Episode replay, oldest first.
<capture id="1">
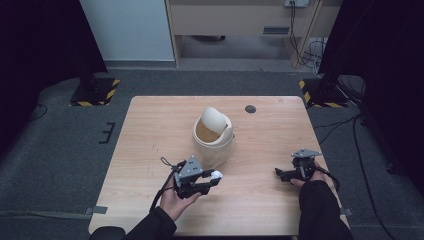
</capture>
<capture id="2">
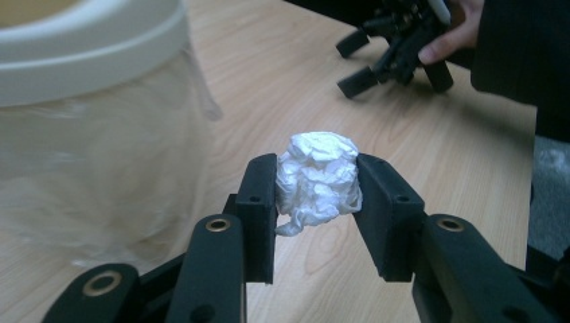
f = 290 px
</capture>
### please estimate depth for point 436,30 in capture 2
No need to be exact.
29 centimeters

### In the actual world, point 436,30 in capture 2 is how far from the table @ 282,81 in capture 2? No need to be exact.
17 centimeters

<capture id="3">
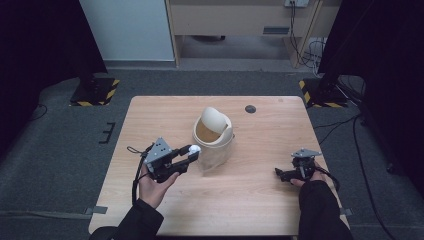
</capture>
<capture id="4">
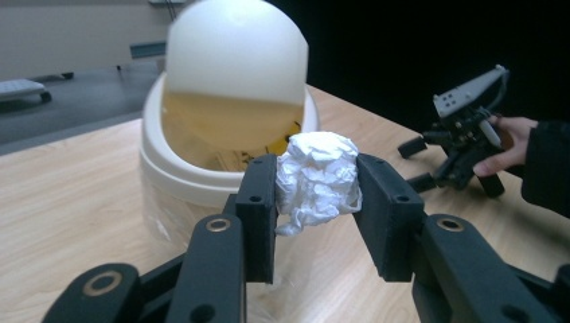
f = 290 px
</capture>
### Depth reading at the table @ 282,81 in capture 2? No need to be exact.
35 centimeters

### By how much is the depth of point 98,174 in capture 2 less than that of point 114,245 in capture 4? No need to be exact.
16 centimeters

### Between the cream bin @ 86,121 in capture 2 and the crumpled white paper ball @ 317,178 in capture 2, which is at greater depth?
the cream bin

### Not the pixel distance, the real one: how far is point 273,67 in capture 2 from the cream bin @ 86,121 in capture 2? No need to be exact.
28 centimeters

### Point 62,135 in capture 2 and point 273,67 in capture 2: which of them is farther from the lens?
point 273,67 in capture 2

